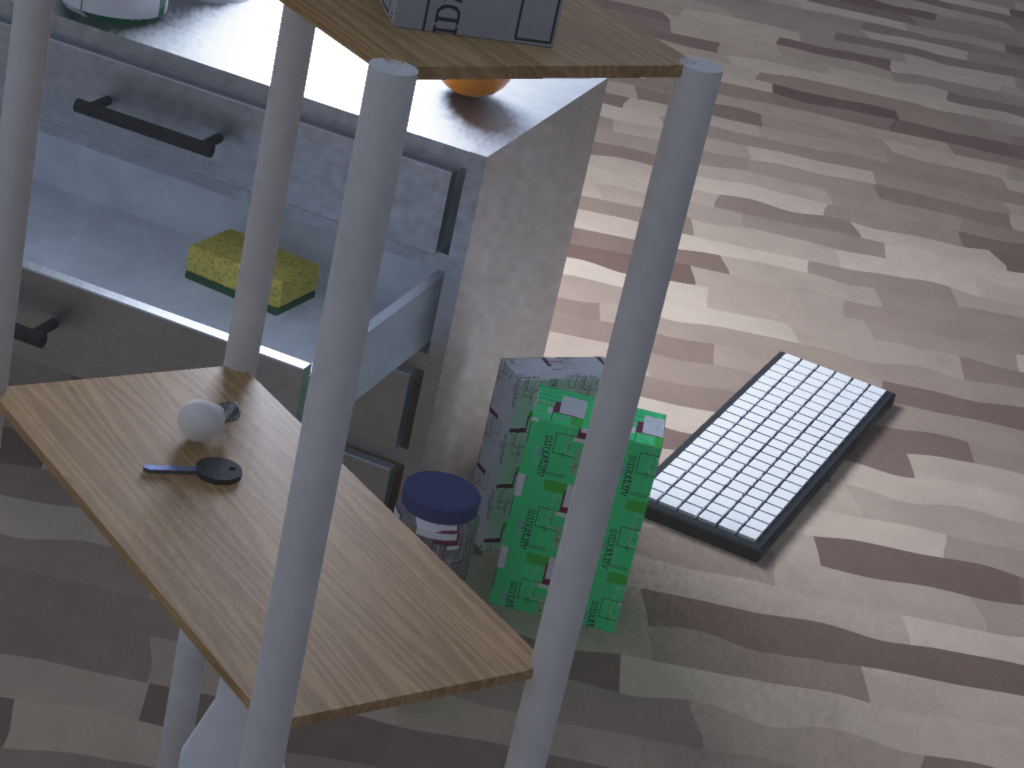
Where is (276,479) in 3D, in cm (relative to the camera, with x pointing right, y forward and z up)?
(-12.8, 121.1, -5.2)

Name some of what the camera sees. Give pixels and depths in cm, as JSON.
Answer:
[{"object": "key", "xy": [204, 470], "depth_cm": 119.6}, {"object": "bulb", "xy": [205, 418], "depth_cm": 121.8}]

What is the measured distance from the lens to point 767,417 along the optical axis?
2.17 metres

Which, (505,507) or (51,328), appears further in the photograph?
(505,507)

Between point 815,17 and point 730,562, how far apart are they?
76.52 inches

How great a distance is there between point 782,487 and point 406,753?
588 mm

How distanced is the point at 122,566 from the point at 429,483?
0.809ft

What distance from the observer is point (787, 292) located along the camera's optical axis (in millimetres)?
2518

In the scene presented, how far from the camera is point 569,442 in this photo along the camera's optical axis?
1702 mm

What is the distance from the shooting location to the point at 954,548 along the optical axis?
2025 millimetres

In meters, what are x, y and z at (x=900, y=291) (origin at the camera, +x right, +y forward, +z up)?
(0.454, 2.596, 0.108)

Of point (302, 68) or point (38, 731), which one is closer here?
point (302, 68)

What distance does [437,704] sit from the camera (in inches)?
63.96

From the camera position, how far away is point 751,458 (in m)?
2.07

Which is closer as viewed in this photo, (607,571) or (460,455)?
(607,571)

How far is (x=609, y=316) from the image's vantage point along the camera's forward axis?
2.35 m

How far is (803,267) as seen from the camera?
8.534 feet

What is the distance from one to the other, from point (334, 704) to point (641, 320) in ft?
0.75
